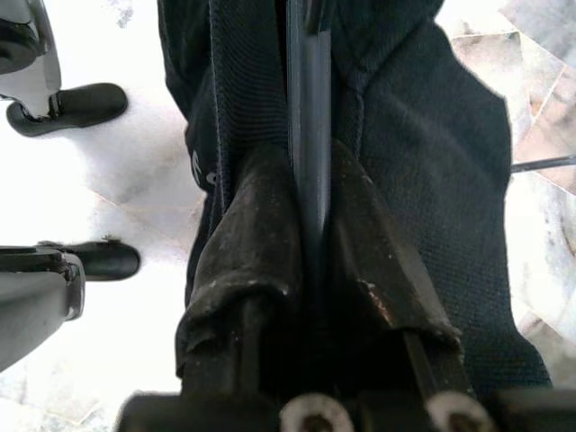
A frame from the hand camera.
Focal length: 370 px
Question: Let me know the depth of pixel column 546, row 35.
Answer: Roughly 93.9 centimeters from the viewpoint.

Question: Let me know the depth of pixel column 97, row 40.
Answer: Roughly 66.2 centimeters from the viewpoint.

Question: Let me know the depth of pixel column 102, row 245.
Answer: Roughly 62.8 centimeters from the viewpoint.

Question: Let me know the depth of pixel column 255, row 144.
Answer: Roughly 9.1 centimeters from the viewpoint.

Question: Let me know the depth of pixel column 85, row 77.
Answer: Roughly 65.3 centimeters from the viewpoint.

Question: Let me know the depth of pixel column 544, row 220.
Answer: Roughly 92.7 centimeters from the viewpoint.

